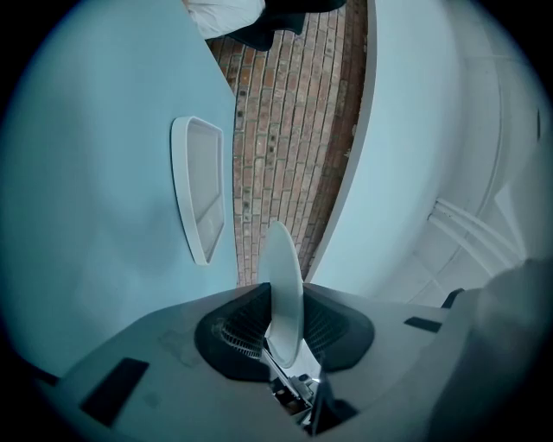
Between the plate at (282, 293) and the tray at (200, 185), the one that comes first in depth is the plate.
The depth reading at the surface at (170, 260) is 17.1 cm.
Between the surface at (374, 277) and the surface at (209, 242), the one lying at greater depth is the surface at (374, 277).
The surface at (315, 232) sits 99.7 cm from the camera.
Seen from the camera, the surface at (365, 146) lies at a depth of 56.6 cm.
